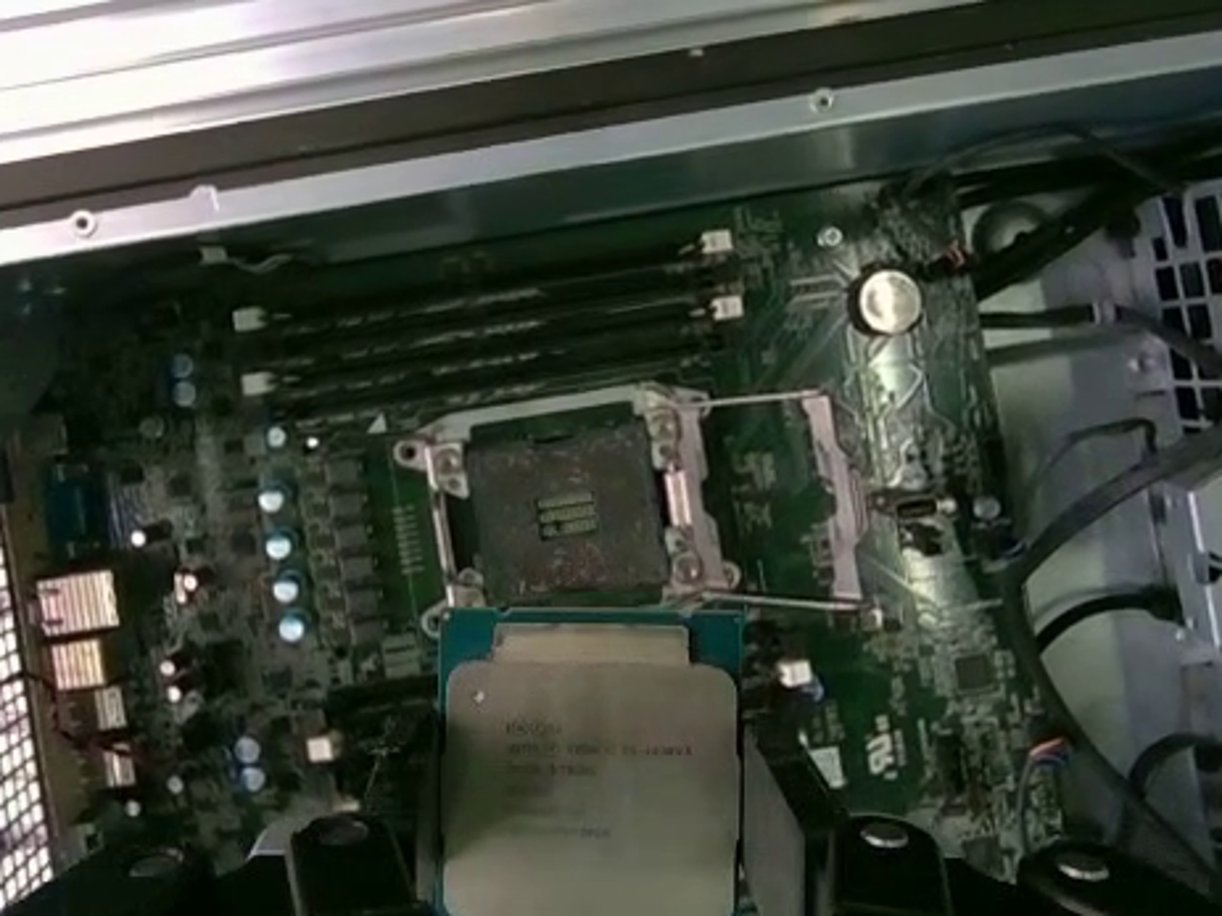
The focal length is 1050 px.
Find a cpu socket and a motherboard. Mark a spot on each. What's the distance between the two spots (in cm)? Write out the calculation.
Cpu socket: pixel (571, 492), depth ≈ 33.6 cm
Motherboard: pixel (307, 458), depth ≈ 33.8 cm
Gap across the image ≈ 8.6 cm
Depth gap = 33.8 - 33.6 = 0.2 cm
Total distance = √(gap across the image² + depth gap²) = √(8.6² + 0.2²) = 8.6 cm
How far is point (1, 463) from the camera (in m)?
0.306
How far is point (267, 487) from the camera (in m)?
0.332
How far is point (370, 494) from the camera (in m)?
0.338
